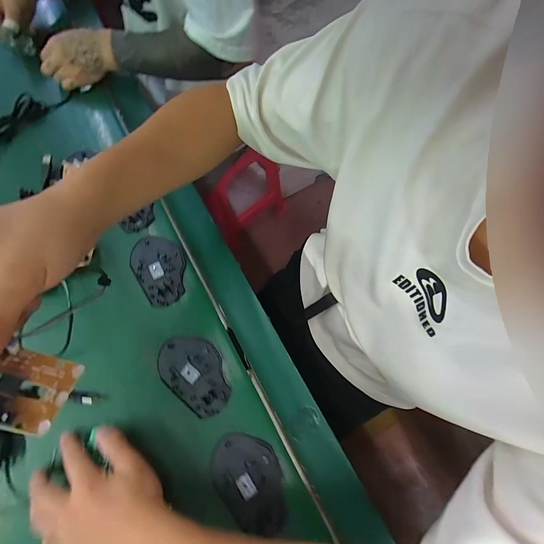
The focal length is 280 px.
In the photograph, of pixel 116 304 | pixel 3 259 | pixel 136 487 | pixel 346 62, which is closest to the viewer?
pixel 3 259

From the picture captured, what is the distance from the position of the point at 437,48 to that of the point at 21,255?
290 mm

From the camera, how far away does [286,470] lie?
13.25 inches

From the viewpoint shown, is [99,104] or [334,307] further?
[99,104]

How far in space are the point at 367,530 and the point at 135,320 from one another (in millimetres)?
381

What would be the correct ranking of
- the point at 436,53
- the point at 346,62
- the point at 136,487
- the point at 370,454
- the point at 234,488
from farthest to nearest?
the point at 370,454, the point at 234,488, the point at 136,487, the point at 346,62, the point at 436,53

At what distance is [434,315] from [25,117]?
762mm

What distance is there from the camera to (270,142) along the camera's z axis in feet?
1.078

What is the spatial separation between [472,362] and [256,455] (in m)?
0.259

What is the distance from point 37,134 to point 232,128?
0.466 meters

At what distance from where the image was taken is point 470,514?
0.703 feet

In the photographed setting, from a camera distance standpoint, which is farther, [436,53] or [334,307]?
[334,307]

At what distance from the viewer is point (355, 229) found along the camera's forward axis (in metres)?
0.337

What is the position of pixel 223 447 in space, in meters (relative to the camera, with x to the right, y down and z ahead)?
(-0.059, 0.215, 0.343)

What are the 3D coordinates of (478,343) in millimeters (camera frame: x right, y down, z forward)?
(189, 65, 256)

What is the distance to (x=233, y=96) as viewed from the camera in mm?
312

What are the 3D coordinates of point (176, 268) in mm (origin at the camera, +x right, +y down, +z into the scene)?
(-143, -6, 418)

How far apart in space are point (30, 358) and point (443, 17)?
34.2cm

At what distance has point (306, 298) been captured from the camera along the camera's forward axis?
589mm

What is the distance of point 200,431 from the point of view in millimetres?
348

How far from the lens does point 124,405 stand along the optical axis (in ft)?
1.202

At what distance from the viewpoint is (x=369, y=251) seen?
13.65 inches

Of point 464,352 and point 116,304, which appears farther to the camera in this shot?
point 116,304
